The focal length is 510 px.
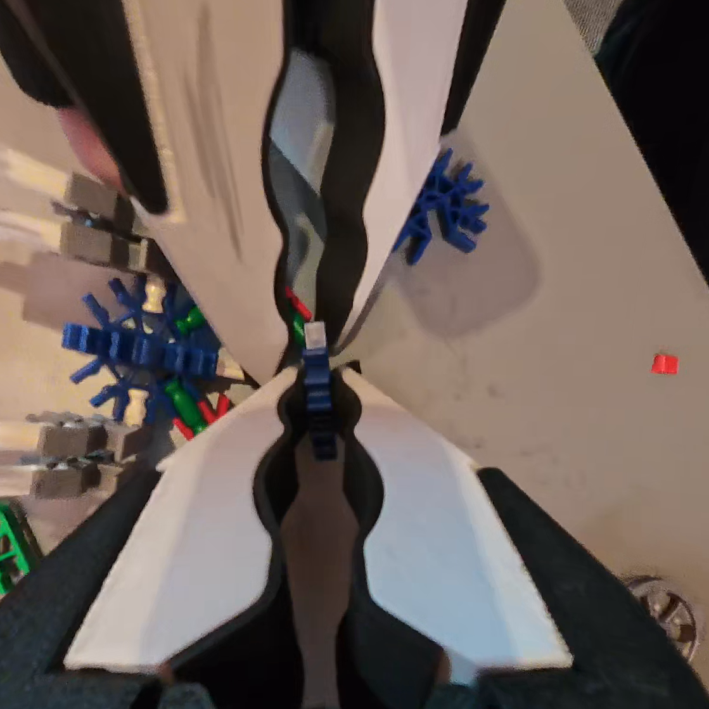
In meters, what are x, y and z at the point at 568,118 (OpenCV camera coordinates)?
(0.073, -0.079, 0.194)

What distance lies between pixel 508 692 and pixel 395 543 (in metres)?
0.026

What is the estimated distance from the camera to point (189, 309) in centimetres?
14.2

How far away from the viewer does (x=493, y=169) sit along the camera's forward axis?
0.184 metres

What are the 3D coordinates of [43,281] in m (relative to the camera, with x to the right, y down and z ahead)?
(-0.089, -0.020, 0.144)

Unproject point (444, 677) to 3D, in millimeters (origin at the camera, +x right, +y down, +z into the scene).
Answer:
(11, 41, 60)

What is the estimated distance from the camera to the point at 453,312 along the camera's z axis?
0.174 m

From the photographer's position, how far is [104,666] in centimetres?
5.7

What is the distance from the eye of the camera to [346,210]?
12.0 cm

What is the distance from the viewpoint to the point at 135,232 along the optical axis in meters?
0.127

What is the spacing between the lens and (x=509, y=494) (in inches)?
3.46

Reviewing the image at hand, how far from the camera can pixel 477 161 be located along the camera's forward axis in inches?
7.21

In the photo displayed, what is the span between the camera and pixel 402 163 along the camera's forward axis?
11.7cm

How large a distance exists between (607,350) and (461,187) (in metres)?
0.076

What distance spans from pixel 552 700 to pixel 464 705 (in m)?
0.011
